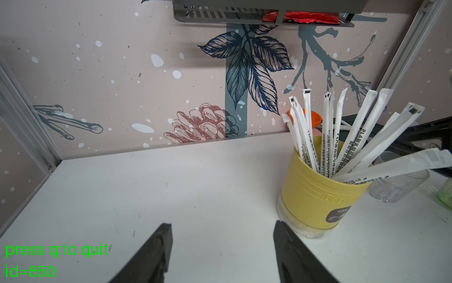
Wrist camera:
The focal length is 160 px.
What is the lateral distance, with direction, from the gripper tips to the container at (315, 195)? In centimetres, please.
14.1 cm to the right to line up with the container at (315, 195).
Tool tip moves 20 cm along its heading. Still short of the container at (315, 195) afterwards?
no
